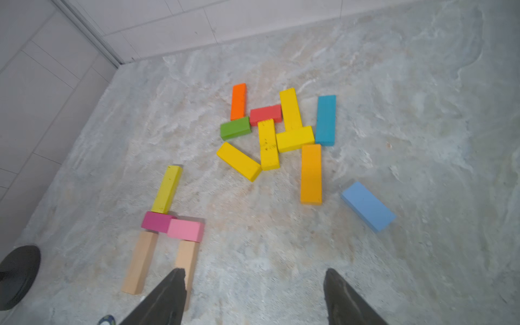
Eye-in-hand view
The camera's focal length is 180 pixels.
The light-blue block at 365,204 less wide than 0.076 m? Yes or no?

Yes

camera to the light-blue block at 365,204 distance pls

0.243 m

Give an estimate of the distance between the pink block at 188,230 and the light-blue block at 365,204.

0.269 m

